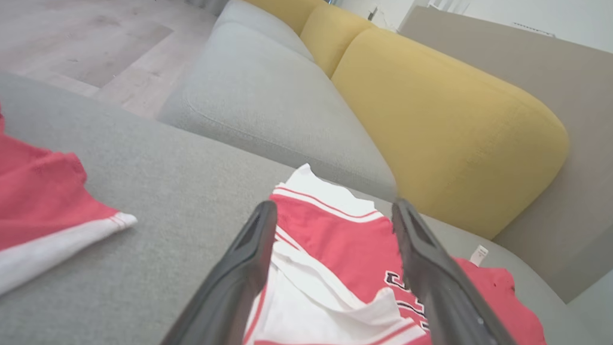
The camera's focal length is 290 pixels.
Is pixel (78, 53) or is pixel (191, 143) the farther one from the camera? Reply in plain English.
Looks like pixel (78, 53).
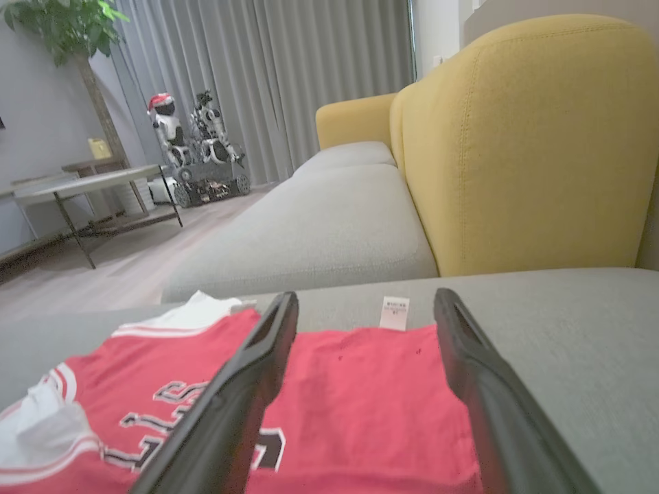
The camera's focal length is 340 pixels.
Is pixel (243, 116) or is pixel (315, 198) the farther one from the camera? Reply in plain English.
Looks like pixel (243, 116).
